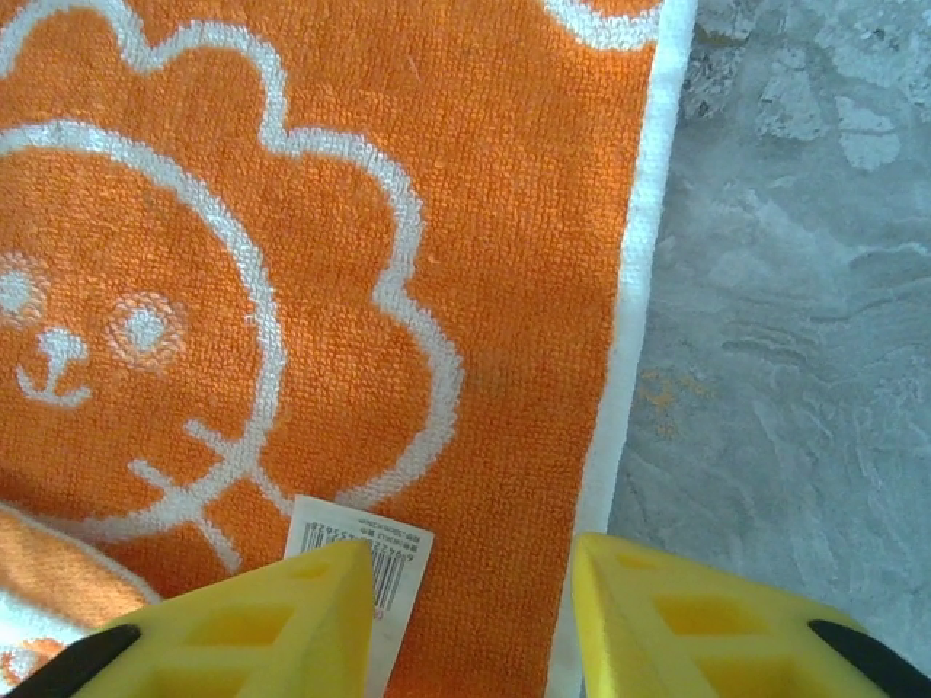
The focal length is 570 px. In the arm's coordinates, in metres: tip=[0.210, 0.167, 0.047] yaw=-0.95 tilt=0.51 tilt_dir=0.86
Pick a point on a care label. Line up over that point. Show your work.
Care label: at (393, 553)
Where the gripper would land: (490, 523)
Gap right in the picture ~ -0.021 m
Gap up in the picture ~ -0.007 m
Picture right, in the arm's axes = (cos(yaw), sin(yaw)) = (cos(-0.95), sin(-0.95)) = (0.582, -0.813)
Picture up, in the arm's axes = (-sin(yaw), cos(yaw)) = (0.813, 0.582)
Move = gap right * picture right + gap up * picture up = -0.021 * (0.582, -0.813) + (-0.007) * (0.813, 0.582) = (-0.018, 0.013) m
New position = tip + move = (0.210, 0.167) + (-0.018, 0.013) = (0.192, 0.180) m
Distance to move = sqrt((-0.018)**2 + 0.013**2) = 0.022 m
Already lined up (within 0.02 m)? 0.022 >= 0.02, so no
